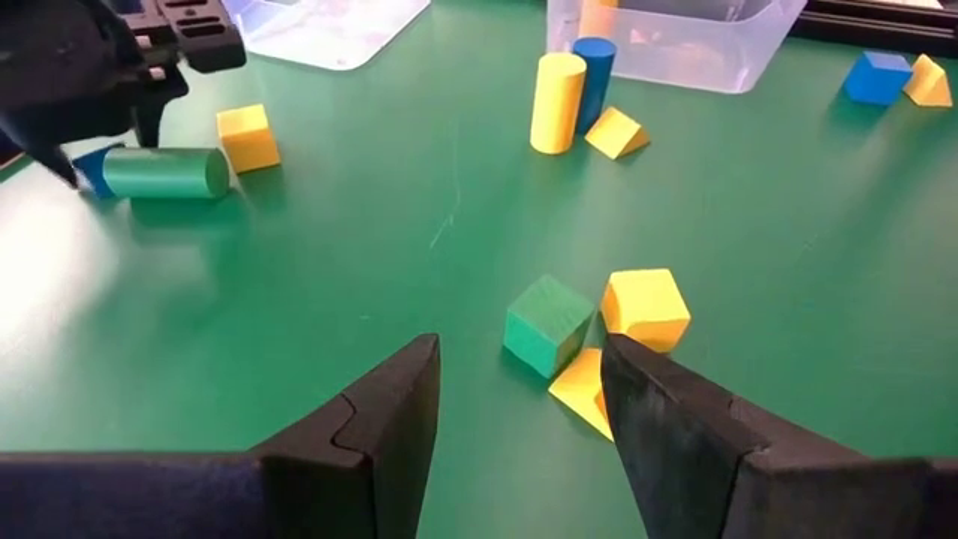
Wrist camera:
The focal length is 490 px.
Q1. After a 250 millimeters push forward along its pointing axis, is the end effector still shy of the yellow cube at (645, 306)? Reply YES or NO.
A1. NO

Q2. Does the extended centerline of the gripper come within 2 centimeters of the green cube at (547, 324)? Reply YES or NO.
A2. NO

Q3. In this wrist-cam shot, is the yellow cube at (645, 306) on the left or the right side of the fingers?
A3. The yellow cube at (645, 306)? right.

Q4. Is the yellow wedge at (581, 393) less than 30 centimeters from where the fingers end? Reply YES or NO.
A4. YES

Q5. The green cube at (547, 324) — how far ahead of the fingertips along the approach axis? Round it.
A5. Around 4 inches forward.

